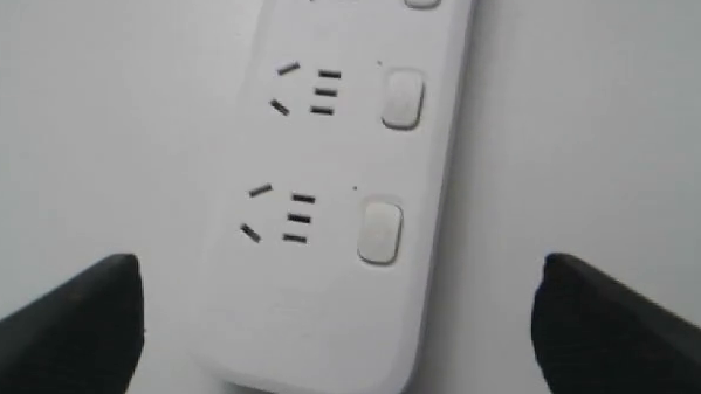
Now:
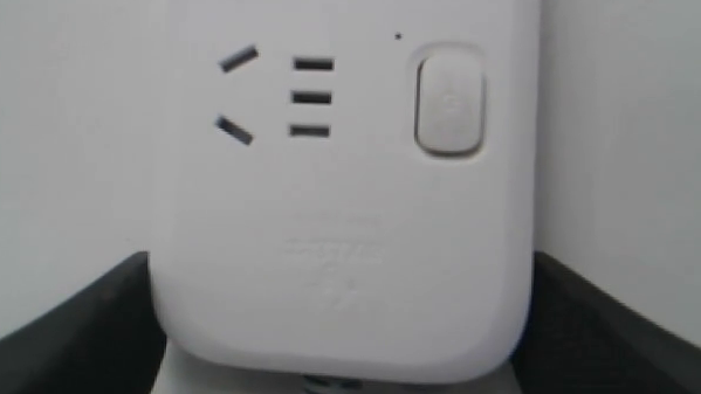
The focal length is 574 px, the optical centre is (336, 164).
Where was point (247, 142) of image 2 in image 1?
[257, 240]
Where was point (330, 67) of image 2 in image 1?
[313, 201]
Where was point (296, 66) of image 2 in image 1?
[293, 198]
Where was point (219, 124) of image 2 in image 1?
[242, 228]
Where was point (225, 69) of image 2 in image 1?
[251, 195]
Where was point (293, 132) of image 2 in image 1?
[284, 238]
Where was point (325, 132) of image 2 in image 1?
[304, 240]
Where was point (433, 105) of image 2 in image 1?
[368, 232]
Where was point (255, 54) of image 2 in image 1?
[270, 188]
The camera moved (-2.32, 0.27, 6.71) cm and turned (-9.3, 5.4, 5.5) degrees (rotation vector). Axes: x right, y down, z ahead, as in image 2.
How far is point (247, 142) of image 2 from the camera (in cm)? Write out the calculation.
Same point in image 1: (257, 240)
Lens distortion: small
Without the rotation = (257, 240) rotated by (9.3, -5.4, -5.5) degrees = (205, 157)
Parallax in x = 205 − 247 = -42 px
Pixels from centre = 205 − 336 = -131 px
Depth = (focal length × move right − pixels from centre × move ahead) ÷ parallax = (574 × (-2.32) − (-131) × 6.71) ÷ (-42) = (-1331.68 − (-879.01)) ÷ (-42) = -452.67 ÷ (-42) = 10.8 cm
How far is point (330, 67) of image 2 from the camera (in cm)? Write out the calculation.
Same point in image 1: (313, 201)
Lens distortion: small
Without the rotation = (313, 201) rotated by (9.3, -5.4, -5.5) degrees = (257, 112)
Parallax in x = 257 − 330 = -73 px
Pixels from centre = 257 − 336 = -79 px
Depth = (focal length × move right − pixels from centre × move ahead) ÷ parallax = (574 × (-2.32) − (-79) × 6.71) ÷ (-73) = (-1331.68 − (-530.09)) ÷ (-73) = -801.59 ÷ (-73) = 11.0 cm
